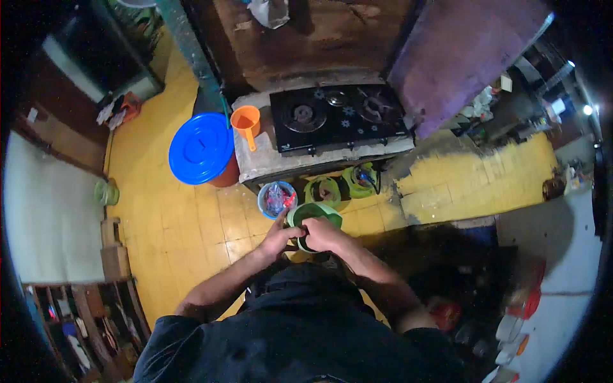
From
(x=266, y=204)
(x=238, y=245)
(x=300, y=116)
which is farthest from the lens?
(x=238, y=245)

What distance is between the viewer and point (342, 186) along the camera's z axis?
1329 millimetres

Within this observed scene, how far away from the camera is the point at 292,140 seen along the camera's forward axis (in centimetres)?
91.7

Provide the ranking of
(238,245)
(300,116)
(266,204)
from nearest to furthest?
(300,116) < (266,204) < (238,245)

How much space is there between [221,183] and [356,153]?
1053 mm

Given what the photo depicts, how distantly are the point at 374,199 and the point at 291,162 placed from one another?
29.79 inches

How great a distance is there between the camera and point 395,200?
4.879ft

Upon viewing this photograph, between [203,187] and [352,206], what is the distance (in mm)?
1164

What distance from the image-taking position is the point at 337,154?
0.974 meters

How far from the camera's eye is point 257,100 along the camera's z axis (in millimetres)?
1006

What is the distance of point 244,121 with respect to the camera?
1036 mm

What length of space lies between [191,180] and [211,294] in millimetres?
934

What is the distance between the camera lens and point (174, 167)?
1052 mm

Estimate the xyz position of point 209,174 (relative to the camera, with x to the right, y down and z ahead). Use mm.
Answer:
(-577, -94, 1074)

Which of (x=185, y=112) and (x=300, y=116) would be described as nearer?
(x=300, y=116)

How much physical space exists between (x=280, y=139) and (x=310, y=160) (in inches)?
7.15

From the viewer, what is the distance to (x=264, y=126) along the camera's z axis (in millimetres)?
996

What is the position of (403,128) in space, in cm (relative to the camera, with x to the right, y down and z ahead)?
(54.9, -35.1, 99.3)

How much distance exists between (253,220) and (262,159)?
64.6 centimetres

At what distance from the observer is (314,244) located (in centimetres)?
45.4

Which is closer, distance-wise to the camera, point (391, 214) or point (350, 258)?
point (350, 258)

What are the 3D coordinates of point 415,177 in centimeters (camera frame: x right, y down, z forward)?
(94.3, -11.5, 153.6)
